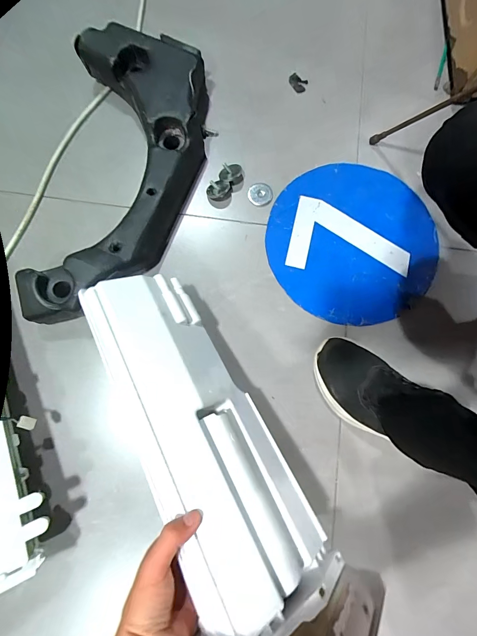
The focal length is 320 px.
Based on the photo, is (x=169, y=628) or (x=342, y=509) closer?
(x=169, y=628)

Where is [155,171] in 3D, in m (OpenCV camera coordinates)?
(-0.133, -0.232, 0.507)

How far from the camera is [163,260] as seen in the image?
532mm

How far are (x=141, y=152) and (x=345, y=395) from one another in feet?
1.805

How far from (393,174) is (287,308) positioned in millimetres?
318

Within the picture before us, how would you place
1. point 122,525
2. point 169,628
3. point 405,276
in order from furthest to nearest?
point 405,276, point 122,525, point 169,628

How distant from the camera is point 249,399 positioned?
42.5 centimetres

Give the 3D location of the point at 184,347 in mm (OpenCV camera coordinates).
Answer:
(-66, 36, 392)

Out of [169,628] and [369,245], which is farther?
[369,245]

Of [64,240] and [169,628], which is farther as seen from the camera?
[64,240]

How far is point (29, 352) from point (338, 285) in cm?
50.7

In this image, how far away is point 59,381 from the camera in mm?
495

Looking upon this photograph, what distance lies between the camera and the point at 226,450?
0.343 metres

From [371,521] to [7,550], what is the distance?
47.2 centimetres

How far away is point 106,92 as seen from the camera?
1.895ft

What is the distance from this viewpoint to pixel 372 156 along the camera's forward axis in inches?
22.63

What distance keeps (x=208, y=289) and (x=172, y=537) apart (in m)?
0.346

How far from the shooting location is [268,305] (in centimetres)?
52.1

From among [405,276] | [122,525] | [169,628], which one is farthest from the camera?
[405,276]

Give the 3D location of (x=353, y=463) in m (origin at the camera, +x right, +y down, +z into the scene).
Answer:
(0.174, 0.219, 0.481)

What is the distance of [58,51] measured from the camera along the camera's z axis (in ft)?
1.662

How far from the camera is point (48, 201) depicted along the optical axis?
1.788 ft

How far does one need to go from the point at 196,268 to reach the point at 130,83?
314 millimetres
